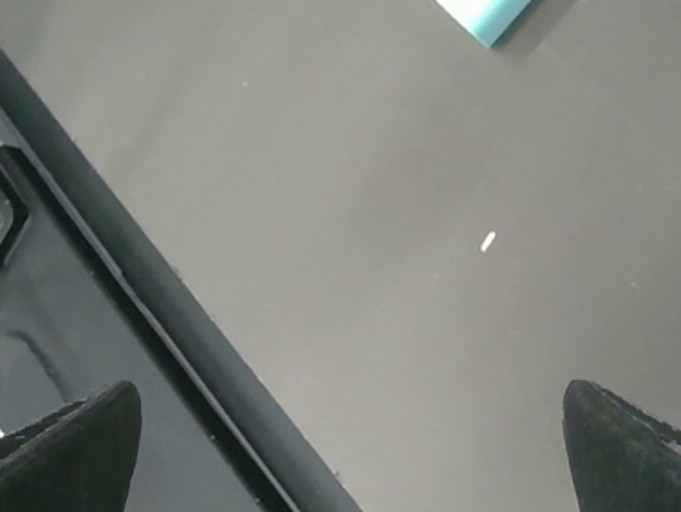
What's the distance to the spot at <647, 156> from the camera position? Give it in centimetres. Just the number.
23.7

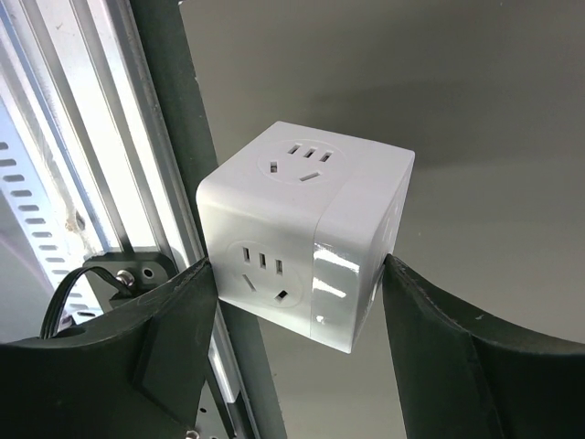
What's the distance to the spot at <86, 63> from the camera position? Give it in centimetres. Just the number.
19.1

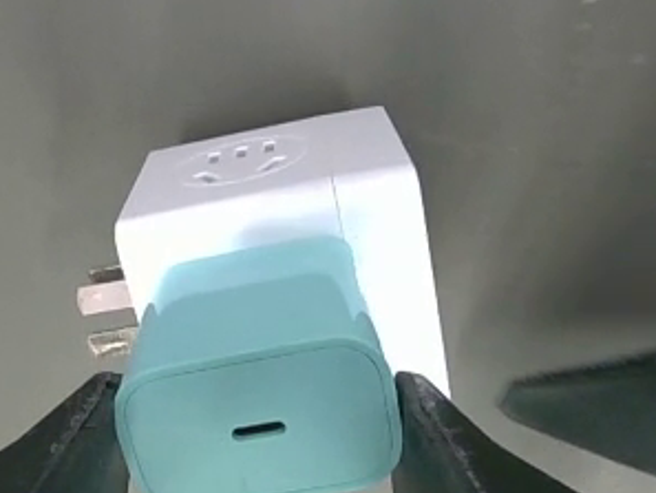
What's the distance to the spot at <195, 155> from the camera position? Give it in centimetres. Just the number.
19.7

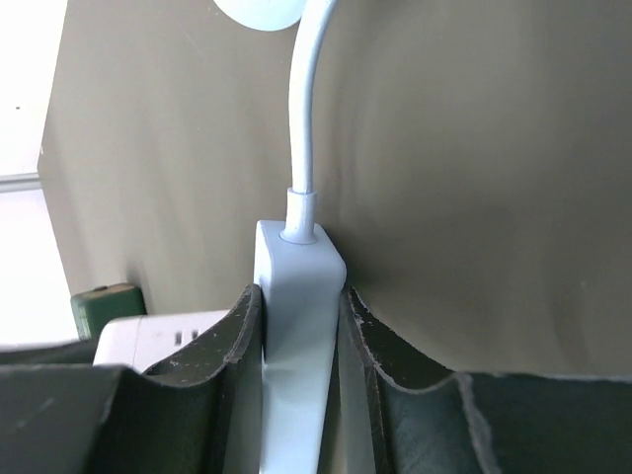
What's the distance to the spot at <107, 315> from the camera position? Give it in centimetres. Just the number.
37.1

